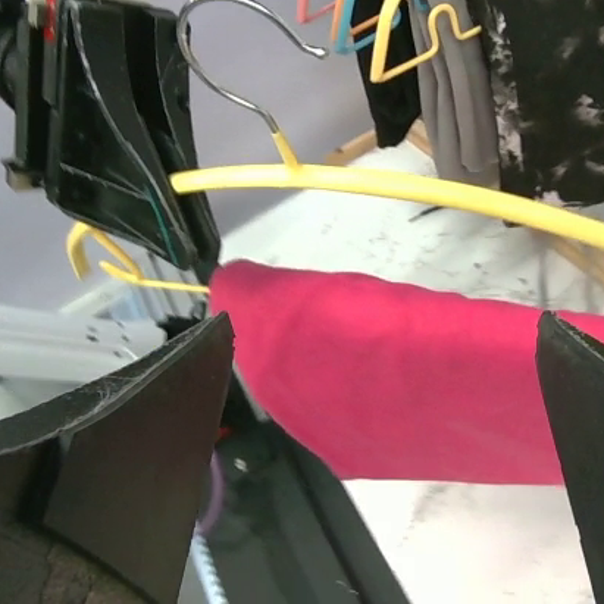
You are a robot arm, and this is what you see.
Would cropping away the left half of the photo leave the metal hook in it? no
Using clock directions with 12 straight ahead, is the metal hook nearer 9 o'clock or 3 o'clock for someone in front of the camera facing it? 3 o'clock
